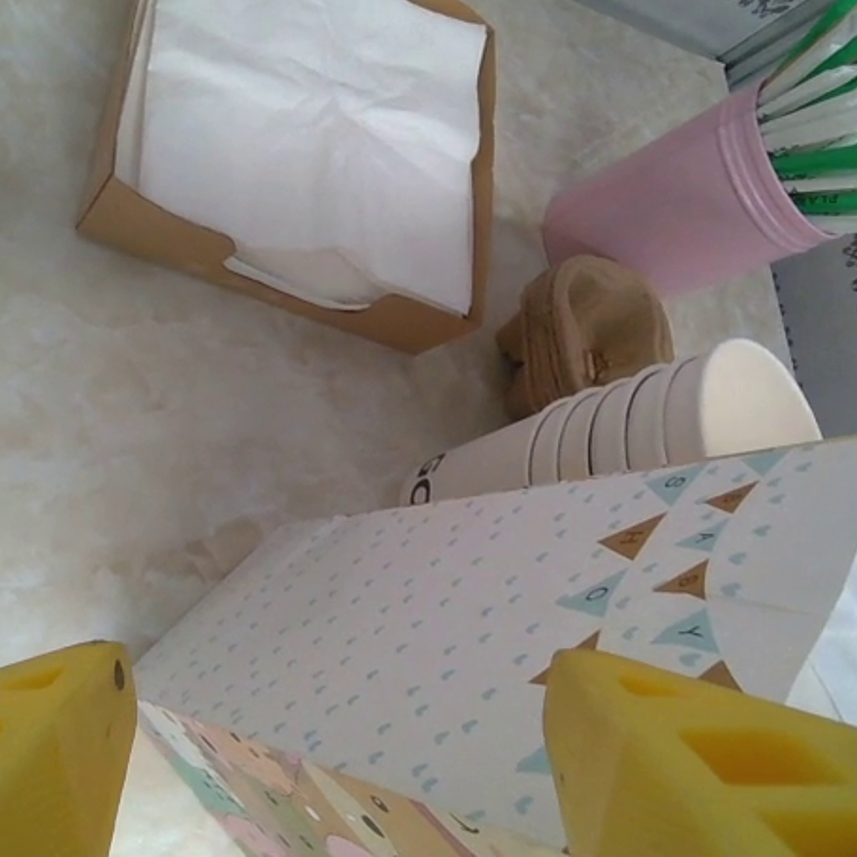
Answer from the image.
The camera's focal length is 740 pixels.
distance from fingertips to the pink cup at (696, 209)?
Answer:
0.437 metres
